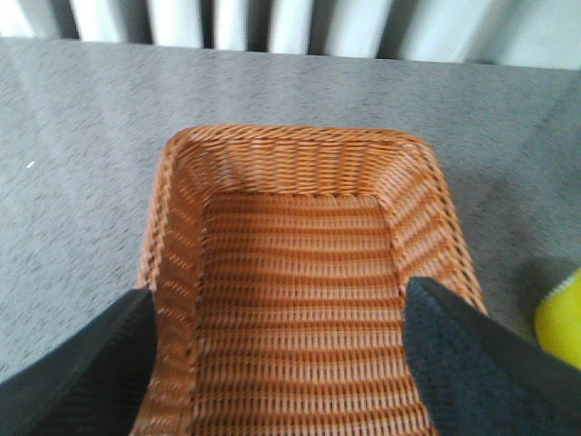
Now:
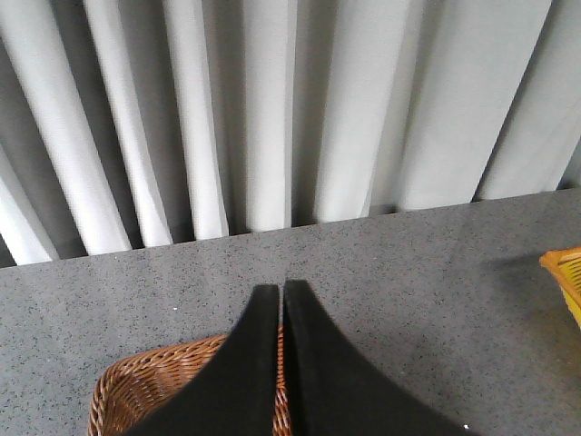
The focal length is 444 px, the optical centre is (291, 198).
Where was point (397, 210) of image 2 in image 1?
[494, 62]
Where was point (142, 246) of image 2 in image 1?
[212, 51]
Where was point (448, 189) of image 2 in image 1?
[564, 44]
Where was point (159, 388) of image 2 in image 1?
[226, 166]
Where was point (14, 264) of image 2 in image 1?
[80, 43]
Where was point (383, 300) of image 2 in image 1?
[467, 143]
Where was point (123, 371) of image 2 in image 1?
[193, 138]
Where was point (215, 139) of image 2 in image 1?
out of view
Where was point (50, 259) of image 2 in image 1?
[118, 42]
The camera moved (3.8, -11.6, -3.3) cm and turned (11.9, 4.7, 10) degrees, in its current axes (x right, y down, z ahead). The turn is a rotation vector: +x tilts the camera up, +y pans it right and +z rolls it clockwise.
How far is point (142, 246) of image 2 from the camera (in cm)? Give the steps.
Match in image 1: (212, 51)
Lens distortion: small
Corrected for the turn = (212, 51) rotated by (-11.9, -4.7, -10) degrees = (162, 164)
Shift in y = 164 - 246 = -82 px
Pixels from centre = 164 - 198 = -34 px
Depth = (focal length * move down - pixels from centre * move ahead) / shift = (444 * (-11.6) - (-34) * (-3.3)) / (-82) = (-5150.4 - 112.2) / (-82) = -5262.6 / (-82) = 64.2 cm
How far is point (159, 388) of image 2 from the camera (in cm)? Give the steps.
Match in image 1: (226, 166)
Lens distortion: small
Corrected for the turn = (226, 166) rotated by (-11.9, -4.7, -10) degrees = (191, 274)
Shift in y = 274 - 388 = -114 px
Pixels from centre = 274 - 198 = 76 px
Depth = (focal length * move down - pixels from centre * move ahead) / shift = (444 * (-11.6) - 76 * (-3.3)) / (-114) = (-5150.4 - (-250.8)) / (-114) = -4899.6 / (-114) = 43.0 cm
